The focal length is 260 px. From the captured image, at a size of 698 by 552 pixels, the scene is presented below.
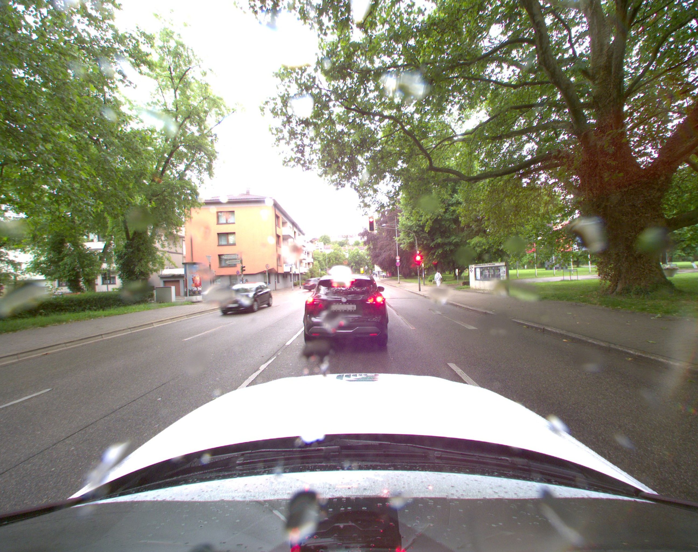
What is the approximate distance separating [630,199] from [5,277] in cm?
4117

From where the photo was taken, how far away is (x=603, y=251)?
30.8ft

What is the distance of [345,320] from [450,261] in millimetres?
34649

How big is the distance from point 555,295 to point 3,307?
2351 cm

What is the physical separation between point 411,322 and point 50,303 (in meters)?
16.8

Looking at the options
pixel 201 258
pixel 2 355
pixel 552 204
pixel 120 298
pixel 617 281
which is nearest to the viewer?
pixel 2 355

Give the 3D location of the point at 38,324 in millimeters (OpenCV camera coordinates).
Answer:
(-11601, 1817, 9597)

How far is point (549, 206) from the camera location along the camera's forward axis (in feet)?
66.8

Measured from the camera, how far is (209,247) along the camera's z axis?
33.7 metres

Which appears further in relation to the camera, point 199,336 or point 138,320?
point 138,320

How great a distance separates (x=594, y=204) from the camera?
885cm

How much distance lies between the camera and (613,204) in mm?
9298

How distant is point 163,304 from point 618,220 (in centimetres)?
2271

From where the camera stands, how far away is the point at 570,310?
8.58 metres

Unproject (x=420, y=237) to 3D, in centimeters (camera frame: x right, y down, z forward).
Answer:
(834, -459, 3253)

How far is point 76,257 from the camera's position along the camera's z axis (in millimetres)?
17640

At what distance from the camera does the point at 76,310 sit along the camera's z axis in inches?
537

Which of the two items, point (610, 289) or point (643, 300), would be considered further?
point (610, 289)

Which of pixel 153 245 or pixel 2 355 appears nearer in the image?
pixel 2 355

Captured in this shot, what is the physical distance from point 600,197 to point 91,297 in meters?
23.7

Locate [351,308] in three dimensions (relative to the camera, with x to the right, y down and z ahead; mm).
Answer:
(-50, 667, 5254)

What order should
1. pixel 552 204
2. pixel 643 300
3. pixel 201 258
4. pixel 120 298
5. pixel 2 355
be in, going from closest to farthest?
1. pixel 2 355
2. pixel 643 300
3. pixel 120 298
4. pixel 552 204
5. pixel 201 258

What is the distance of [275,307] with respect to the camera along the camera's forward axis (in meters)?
14.4
